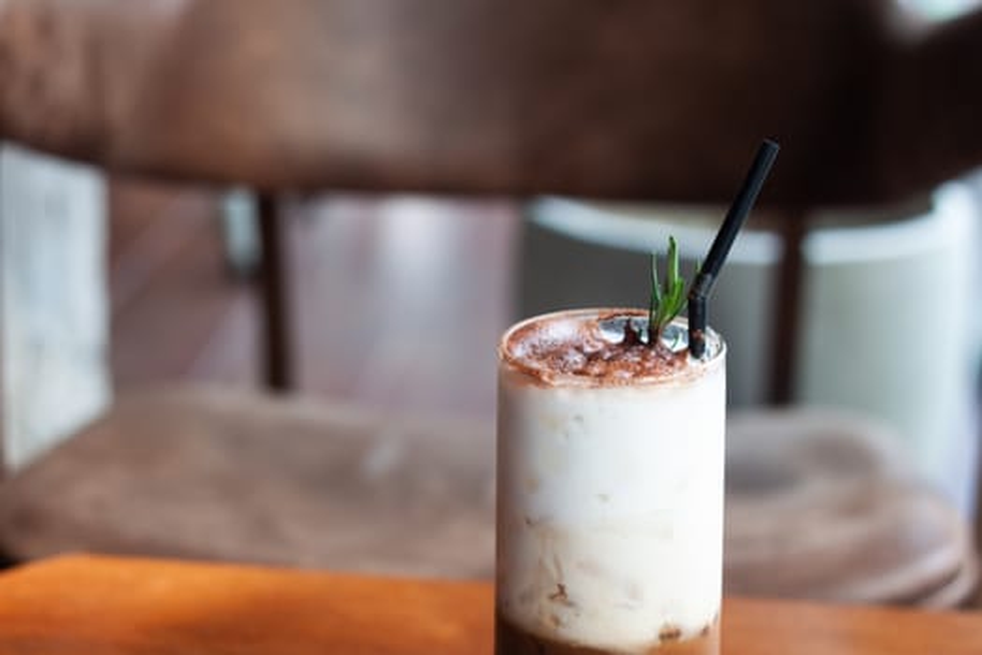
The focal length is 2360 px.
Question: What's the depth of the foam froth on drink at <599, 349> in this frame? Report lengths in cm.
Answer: Maybe 77.5 centimetres.

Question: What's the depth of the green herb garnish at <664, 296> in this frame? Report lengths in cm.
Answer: Maybe 77.5 centimetres.

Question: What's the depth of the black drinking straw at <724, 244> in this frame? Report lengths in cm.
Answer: Maybe 76.8 centimetres.

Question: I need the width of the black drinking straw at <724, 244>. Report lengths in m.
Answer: Around 0.006 metres across.

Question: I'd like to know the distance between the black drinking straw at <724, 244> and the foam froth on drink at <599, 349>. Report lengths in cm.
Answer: My estimate is 5.3 centimetres.

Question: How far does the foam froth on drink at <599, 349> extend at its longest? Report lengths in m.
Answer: Maybe 0.071 metres.

